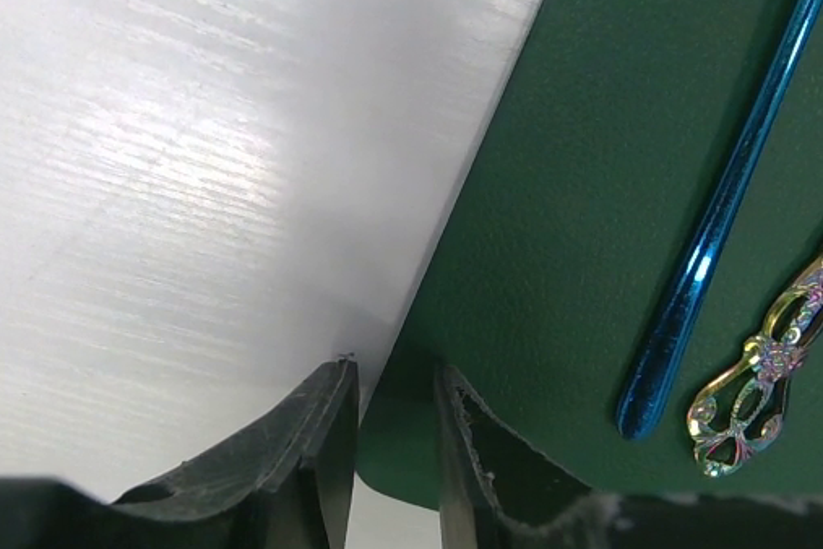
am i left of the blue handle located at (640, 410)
yes

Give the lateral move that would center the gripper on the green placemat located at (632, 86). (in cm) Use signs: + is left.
-4.7

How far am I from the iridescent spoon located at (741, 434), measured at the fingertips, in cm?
9.0

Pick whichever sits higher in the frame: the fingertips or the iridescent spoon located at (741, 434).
the fingertips

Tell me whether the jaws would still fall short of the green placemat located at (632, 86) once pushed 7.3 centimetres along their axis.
no

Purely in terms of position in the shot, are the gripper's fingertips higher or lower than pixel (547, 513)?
higher

